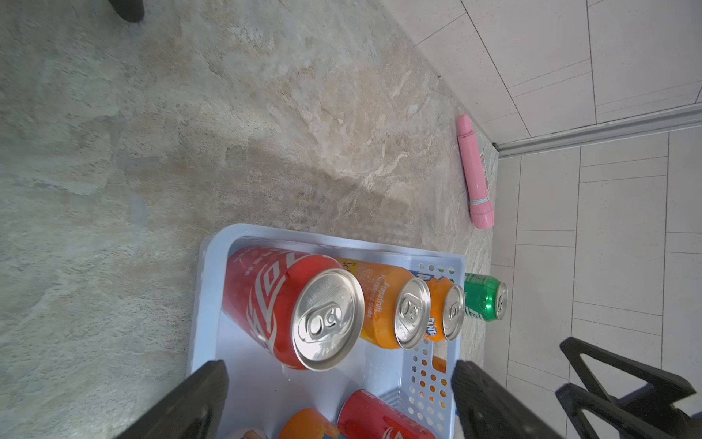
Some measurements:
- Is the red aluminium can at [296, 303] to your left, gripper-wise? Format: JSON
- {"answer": true}
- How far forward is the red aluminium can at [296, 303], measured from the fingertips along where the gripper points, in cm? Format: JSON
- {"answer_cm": 3.2}
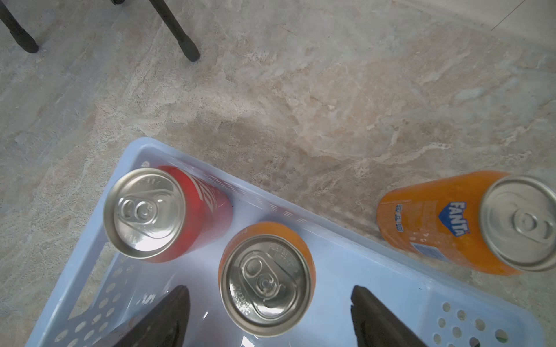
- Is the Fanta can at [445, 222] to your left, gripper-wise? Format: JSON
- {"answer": false}
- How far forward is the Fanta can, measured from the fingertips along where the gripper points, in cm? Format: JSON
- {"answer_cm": 4.7}
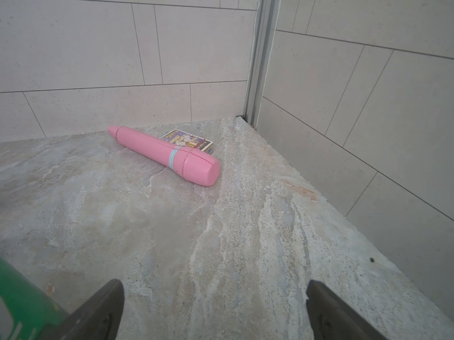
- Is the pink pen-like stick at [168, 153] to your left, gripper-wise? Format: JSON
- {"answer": true}
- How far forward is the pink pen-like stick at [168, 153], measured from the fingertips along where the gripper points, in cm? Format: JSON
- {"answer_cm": 20.6}
